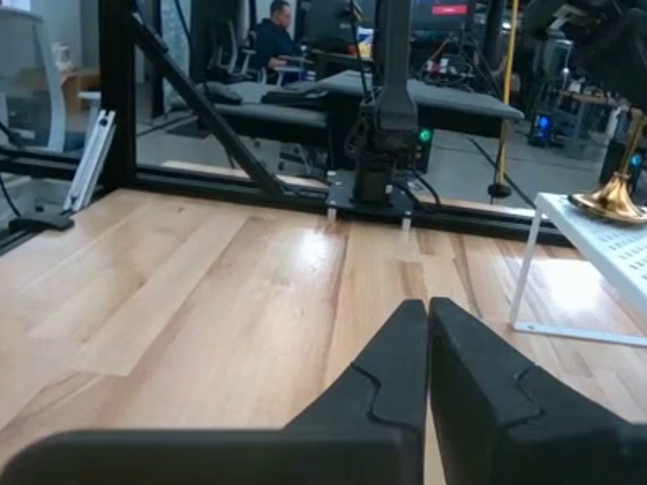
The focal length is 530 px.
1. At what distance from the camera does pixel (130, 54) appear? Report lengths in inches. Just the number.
28.3
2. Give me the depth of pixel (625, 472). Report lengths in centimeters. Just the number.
3.5
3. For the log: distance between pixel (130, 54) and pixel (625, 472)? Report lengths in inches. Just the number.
30.8
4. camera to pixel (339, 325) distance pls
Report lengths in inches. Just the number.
19.0
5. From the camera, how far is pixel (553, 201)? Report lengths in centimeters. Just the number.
43.8
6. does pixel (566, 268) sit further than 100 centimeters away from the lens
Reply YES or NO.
NO
